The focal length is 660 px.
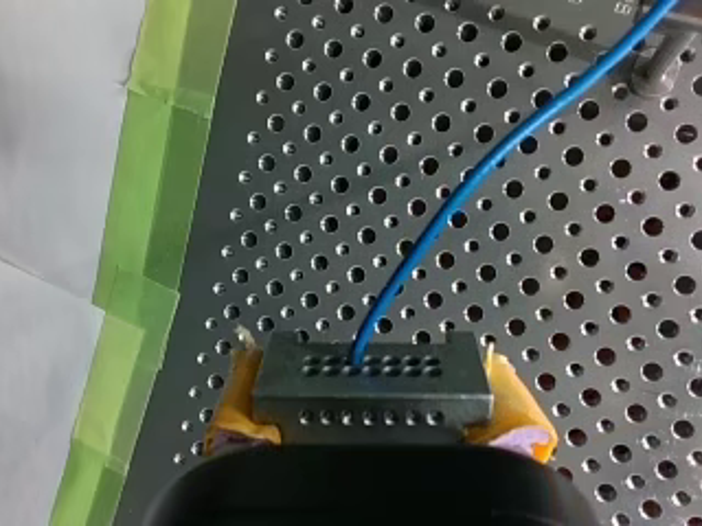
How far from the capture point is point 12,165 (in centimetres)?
38.2

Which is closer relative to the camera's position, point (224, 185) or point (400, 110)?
point (400, 110)

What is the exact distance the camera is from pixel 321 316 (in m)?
0.332

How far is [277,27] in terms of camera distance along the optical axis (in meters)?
0.324

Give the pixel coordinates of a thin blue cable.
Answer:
(466, 183)

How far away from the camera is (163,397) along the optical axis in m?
0.367

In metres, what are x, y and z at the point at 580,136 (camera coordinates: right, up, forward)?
(0.099, 0.055, 0.287)

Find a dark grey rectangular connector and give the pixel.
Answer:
(371, 389)

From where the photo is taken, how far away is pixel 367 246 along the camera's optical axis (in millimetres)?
321

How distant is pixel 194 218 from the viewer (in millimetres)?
349

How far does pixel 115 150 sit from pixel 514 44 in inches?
8.34

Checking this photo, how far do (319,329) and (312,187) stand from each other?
0.235 ft

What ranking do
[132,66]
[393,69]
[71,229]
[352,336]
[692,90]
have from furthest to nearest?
[71,229]
[132,66]
[352,336]
[393,69]
[692,90]

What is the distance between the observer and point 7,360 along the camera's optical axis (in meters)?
0.404

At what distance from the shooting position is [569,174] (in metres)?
0.290

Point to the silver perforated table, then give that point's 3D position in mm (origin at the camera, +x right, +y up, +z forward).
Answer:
(663, 329), at (138, -29, 289)

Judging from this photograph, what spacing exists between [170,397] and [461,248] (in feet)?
0.596

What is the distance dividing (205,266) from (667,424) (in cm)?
23.6

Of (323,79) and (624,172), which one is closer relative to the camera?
(624,172)

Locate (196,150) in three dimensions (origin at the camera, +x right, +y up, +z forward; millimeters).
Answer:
(-80, 58, 344)
